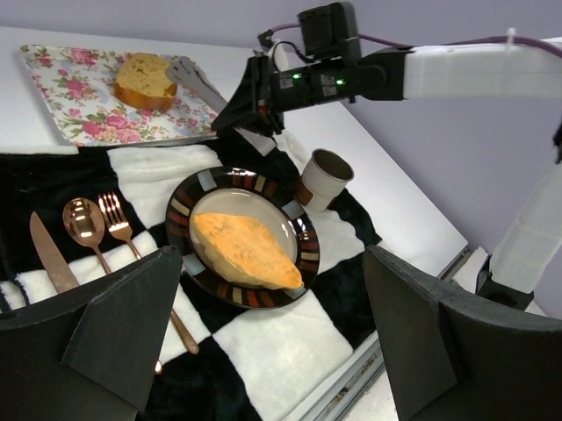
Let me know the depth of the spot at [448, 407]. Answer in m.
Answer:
The camera is 0.077 meters from the spot at [448, 407].
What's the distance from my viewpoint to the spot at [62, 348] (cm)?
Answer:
The camera is 7.1 centimeters from the spot at [62, 348].
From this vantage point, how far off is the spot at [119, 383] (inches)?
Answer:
The depth is 3.8 inches.
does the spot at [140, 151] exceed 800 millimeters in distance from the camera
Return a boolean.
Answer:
false
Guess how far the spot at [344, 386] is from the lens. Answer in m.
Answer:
Somewhere near 0.423 meters.
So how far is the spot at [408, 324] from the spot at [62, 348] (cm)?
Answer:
Estimated: 8.6 centimeters.
